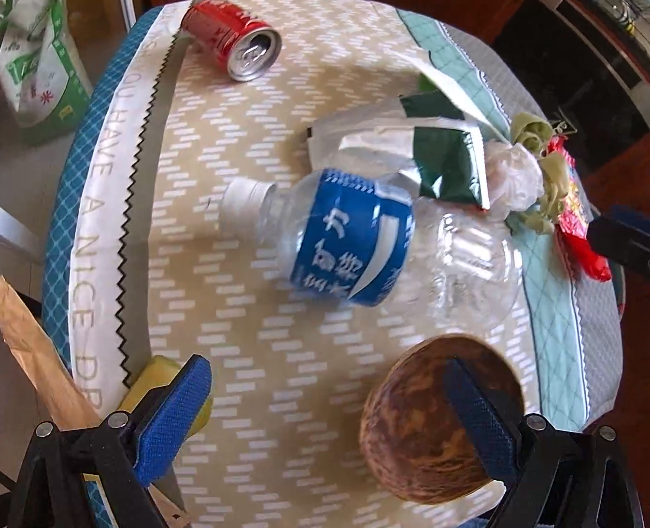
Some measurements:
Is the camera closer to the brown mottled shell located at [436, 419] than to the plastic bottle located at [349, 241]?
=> No.
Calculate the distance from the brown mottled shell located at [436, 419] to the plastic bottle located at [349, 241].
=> Close to 12.4 cm.
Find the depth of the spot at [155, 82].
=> I'd say 19.6 cm.
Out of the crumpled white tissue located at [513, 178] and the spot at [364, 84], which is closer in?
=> The crumpled white tissue located at [513, 178], by the look of it.
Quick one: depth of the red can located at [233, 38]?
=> 16.7 cm, roughly.
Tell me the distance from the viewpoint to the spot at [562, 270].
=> It's roughly 22.4 cm from the lens.
